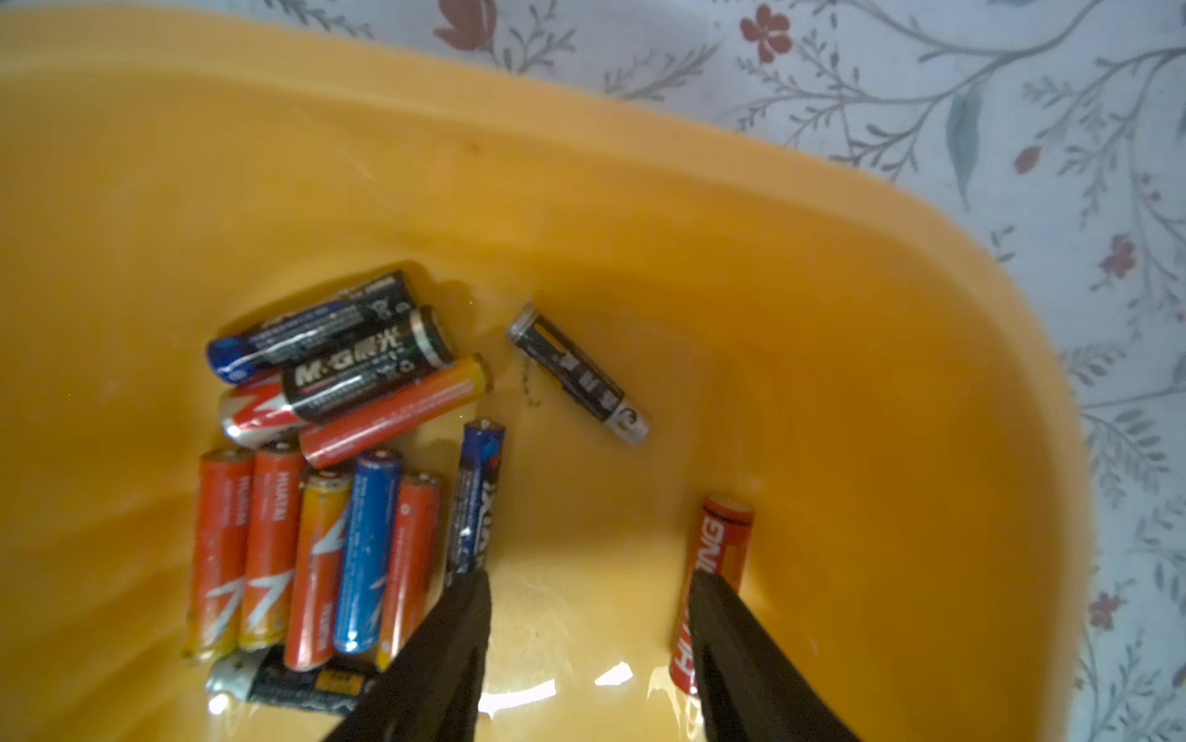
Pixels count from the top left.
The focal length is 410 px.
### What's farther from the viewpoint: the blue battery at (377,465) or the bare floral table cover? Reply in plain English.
Comparing the bare floral table cover and the blue battery at (377,465), the more distant object is the bare floral table cover.

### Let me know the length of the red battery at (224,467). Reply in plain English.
The estimated length of the red battery at (224,467) is 45 millimeters.

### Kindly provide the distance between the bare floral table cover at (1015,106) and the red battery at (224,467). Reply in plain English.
The distance from the bare floral table cover at (1015,106) to the red battery at (224,467) is 236 millimeters.

